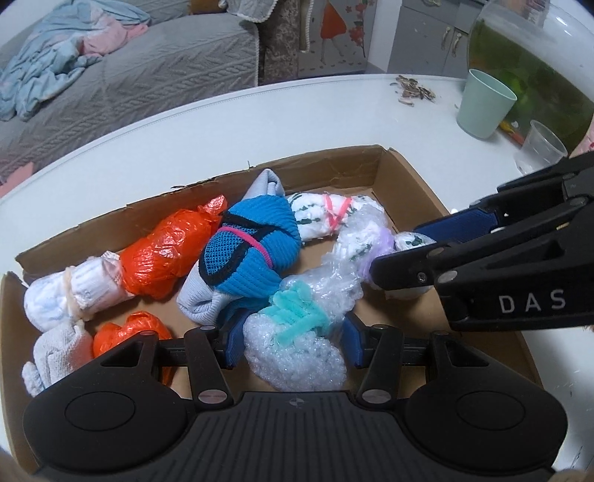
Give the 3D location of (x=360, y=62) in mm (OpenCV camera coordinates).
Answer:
(355, -1054, 1263)

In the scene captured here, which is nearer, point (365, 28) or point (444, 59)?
point (444, 59)

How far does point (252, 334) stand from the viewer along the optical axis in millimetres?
120

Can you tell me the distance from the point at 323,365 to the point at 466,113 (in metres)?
0.36

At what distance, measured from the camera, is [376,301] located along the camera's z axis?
17.6 centimetres

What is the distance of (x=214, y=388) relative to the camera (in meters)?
0.06

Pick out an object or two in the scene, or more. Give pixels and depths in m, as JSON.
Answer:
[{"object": "green cup", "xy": [482, 106], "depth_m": 0.259}, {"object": "cardboard box", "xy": [404, 174], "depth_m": 0.180}]

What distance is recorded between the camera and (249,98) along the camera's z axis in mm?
310

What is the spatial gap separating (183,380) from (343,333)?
9.8cm

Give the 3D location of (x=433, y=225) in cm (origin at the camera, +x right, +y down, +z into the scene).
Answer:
(8.0, -1.6, 14.9)

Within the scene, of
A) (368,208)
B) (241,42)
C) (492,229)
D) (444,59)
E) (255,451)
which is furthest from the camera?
(444,59)

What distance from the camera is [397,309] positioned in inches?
6.86

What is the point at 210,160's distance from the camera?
0.25 metres

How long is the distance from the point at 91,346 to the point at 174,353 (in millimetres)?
86

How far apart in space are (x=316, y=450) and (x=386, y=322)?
13.7cm

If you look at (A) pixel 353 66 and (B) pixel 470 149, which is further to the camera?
(A) pixel 353 66

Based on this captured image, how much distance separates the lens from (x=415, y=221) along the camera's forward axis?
18.2 centimetres

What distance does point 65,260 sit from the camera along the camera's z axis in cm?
15.2
